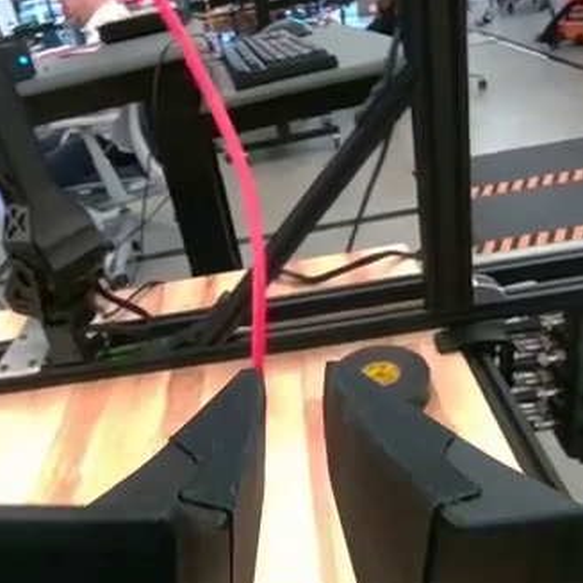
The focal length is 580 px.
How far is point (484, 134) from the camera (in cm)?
306.0
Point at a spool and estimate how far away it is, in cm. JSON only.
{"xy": [393, 366], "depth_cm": 47.1}
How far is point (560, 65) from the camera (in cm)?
398.0
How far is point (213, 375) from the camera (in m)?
0.539
